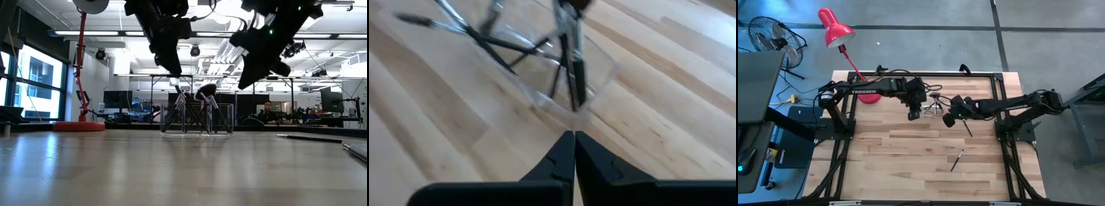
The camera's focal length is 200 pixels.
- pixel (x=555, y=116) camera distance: 0.230 meters
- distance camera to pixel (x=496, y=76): 0.257 meters
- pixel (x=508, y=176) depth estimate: 0.215 meters
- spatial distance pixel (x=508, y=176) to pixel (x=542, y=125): 0.065 meters
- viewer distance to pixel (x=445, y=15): 0.303 meters
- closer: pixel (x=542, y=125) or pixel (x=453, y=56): Pixel (x=542, y=125)
